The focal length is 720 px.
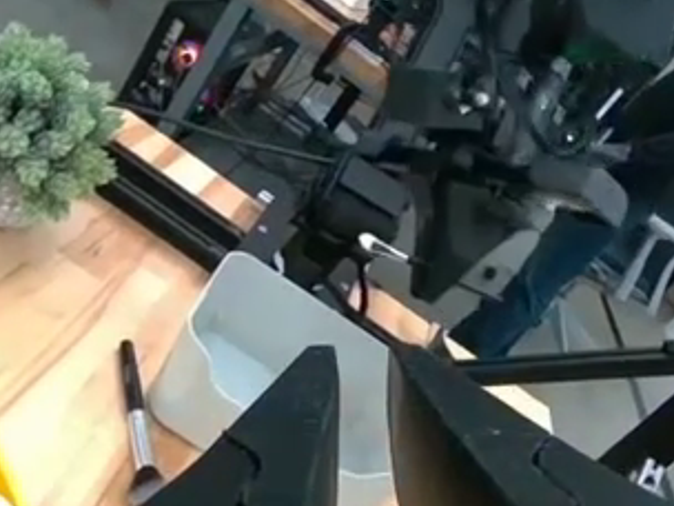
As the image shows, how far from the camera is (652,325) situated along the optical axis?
4027mm

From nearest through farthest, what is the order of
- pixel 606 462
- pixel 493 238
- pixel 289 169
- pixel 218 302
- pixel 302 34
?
pixel 493 238, pixel 218 302, pixel 606 462, pixel 302 34, pixel 289 169

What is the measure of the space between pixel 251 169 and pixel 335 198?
2.00 metres

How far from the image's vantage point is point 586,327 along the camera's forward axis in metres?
3.69

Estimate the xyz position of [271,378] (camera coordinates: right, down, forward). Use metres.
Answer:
(-0.056, 0.106, 0.606)

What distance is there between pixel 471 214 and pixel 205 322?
25.8 cm

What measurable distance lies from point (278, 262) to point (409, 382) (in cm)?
59.5

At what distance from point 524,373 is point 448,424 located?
0.62m

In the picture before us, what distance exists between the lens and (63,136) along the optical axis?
482mm

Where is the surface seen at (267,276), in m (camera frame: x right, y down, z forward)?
(-0.057, 0.019, 0.580)

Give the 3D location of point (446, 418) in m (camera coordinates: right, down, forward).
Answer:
(0.012, 0.018, 0.079)

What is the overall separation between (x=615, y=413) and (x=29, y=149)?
10.185ft

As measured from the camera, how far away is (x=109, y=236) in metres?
0.63

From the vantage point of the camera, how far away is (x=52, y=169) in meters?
0.49

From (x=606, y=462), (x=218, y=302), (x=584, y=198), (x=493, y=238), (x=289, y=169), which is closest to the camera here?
(x=584, y=198)

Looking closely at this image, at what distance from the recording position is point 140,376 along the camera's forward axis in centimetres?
52.1

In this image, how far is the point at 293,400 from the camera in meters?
0.08

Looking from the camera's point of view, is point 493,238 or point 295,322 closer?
point 493,238

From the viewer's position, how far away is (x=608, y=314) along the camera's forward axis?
3926mm

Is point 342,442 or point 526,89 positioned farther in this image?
point 342,442

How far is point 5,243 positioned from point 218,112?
2.23 meters

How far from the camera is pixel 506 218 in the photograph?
44.0 cm
